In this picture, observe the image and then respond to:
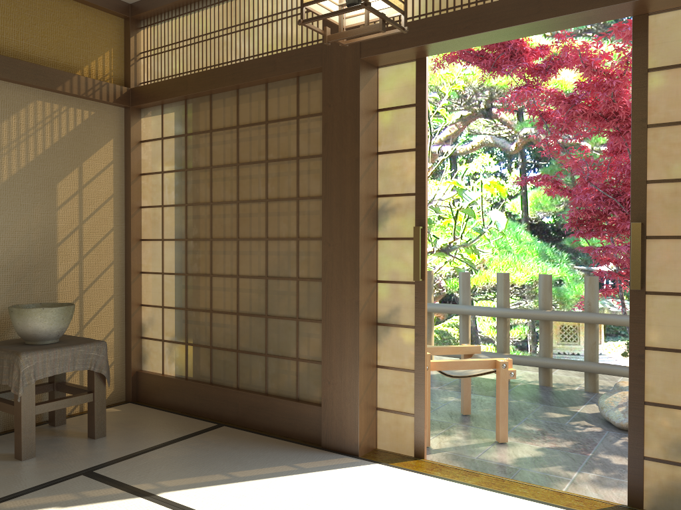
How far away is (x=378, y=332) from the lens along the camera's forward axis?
346 cm

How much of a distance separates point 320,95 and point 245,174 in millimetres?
751

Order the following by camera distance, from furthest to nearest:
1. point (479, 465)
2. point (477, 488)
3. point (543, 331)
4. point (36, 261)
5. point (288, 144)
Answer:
1. point (543, 331)
2. point (36, 261)
3. point (288, 144)
4. point (479, 465)
5. point (477, 488)

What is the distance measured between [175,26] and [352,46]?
5.46 ft

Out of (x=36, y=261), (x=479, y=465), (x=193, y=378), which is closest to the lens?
(x=479, y=465)

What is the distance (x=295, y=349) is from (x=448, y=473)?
46.1 inches

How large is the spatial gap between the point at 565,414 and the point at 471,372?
3.48 feet

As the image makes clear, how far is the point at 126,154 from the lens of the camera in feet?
14.6

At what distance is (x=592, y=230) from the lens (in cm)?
572

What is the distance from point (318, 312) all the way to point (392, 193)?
2.75ft

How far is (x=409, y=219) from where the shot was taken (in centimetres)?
333

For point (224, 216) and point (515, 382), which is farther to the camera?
point (515, 382)

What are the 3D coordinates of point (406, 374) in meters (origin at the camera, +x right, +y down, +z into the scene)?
(0.38, 0.68, 3.36)

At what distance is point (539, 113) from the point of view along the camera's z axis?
6.22m

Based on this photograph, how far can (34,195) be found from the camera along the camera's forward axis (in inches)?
154

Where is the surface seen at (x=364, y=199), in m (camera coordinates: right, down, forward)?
(0.14, -0.31, 3.33)

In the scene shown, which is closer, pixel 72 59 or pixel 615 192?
pixel 72 59

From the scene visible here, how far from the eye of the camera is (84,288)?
4211mm

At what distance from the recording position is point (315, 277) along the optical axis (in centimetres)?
358

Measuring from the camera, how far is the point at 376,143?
135 inches

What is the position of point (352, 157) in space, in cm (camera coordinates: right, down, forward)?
(7, -55, 331)

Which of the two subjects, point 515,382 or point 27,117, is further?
point 515,382

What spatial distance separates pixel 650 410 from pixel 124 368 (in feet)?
11.7
